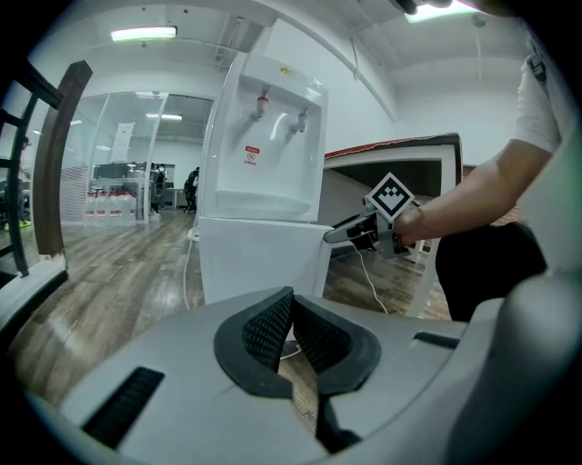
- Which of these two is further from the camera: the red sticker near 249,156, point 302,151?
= point 302,151
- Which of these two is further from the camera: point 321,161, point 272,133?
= point 321,161
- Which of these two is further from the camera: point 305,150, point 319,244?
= point 305,150
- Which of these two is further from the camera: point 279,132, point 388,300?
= point 388,300
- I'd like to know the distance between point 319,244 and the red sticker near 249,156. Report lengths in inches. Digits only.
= 10.3
